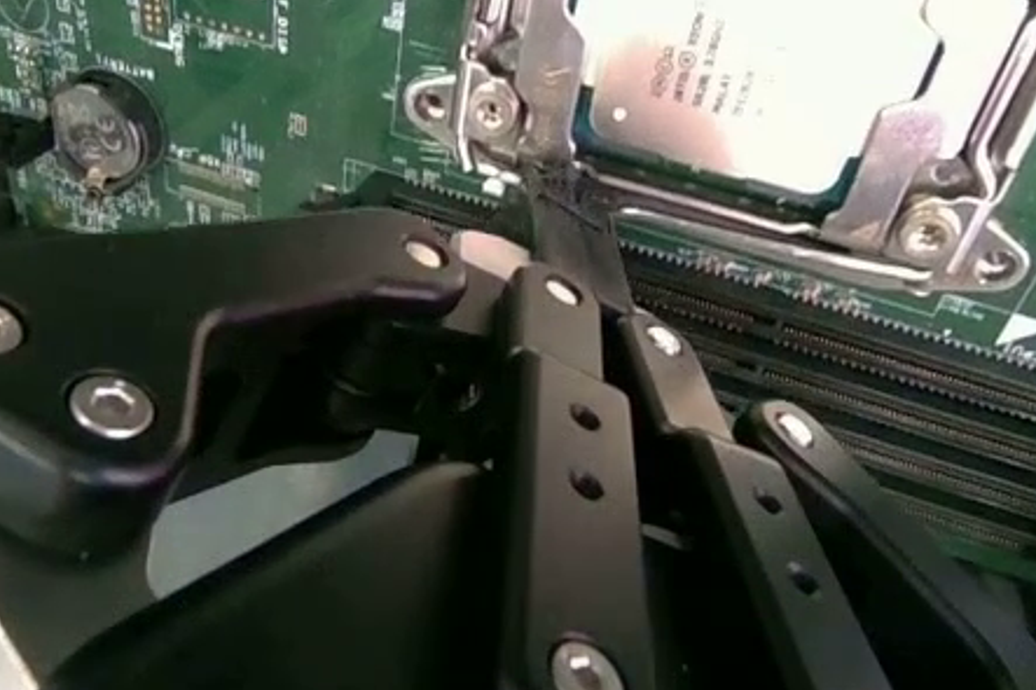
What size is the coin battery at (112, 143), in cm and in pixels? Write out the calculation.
Actual span ≈ 2.2 cm
Opposite edges: (75, 79), (134, 180)
Apparent span = √((134 - 75)² + (180 - 79)²) = 117 px
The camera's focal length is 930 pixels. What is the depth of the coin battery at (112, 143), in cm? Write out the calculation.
Depth = focal length × actual span / apparent span = 930 × 2.2 / 117 = 17.5 cm
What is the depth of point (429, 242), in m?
0.118
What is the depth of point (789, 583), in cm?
8.3
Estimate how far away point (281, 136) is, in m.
0.174
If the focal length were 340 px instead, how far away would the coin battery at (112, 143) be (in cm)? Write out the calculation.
Depth = focal length × actual span / apparent span = 340 × 2.2 / 117 = 6.4 cm
